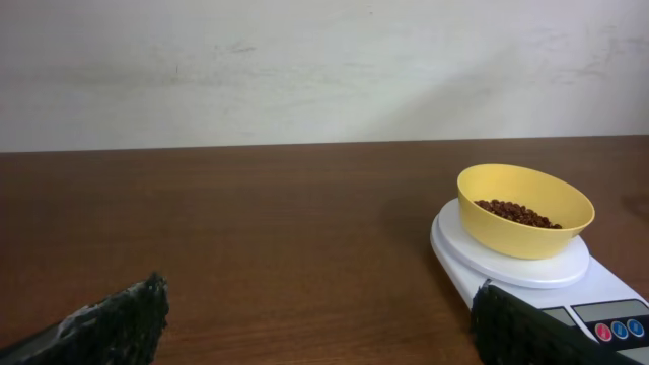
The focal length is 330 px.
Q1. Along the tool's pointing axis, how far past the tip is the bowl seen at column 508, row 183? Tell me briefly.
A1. Estimated 26.6cm.

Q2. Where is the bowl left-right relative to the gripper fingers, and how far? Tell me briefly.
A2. 20.9cm to the right to line up with the bowl.

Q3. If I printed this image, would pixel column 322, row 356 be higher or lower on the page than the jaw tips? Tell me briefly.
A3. In the image, pixel column 322, row 356 appears lower than the jaw tips.

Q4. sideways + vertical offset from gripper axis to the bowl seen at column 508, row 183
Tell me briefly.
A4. The gripper should go 20.9cm to the right and 9.2cm down.

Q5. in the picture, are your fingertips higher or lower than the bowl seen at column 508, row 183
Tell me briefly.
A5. The fingertips are lower in the picture.

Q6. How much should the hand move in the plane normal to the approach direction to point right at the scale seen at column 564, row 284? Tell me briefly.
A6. Move the gripper 21.4cm to the right and 13.7cm down.

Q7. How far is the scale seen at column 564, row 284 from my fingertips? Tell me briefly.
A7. Distance is 29.5cm.

